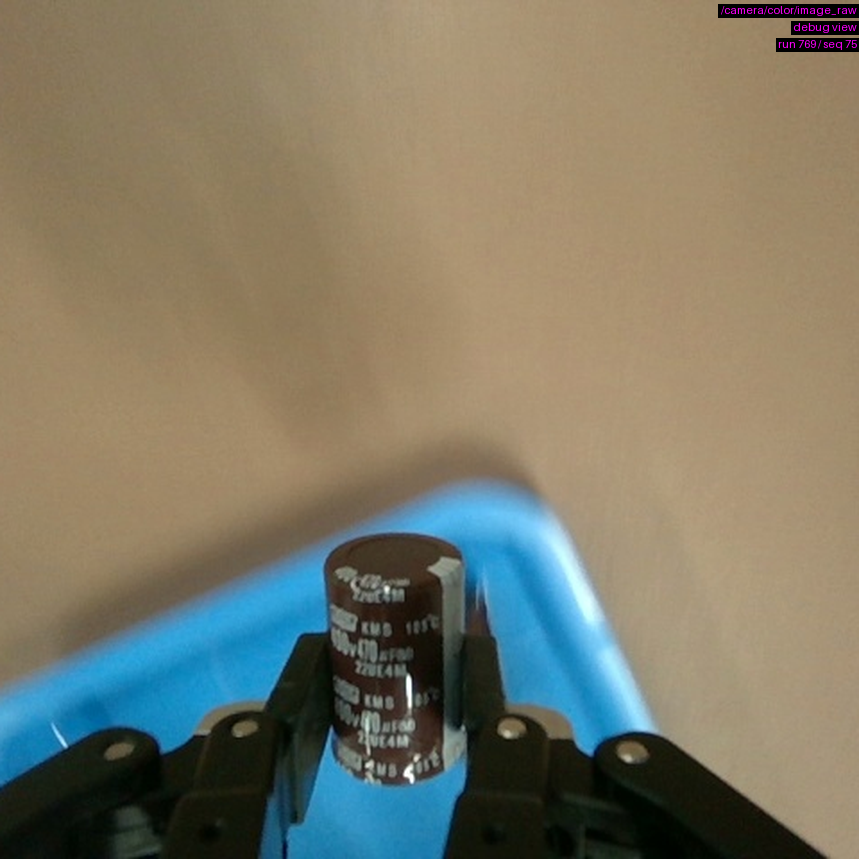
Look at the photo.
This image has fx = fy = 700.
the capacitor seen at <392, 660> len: 5.0 centimeters
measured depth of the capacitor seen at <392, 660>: 13.4 centimeters
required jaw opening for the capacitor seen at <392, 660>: 2.7 centimeters
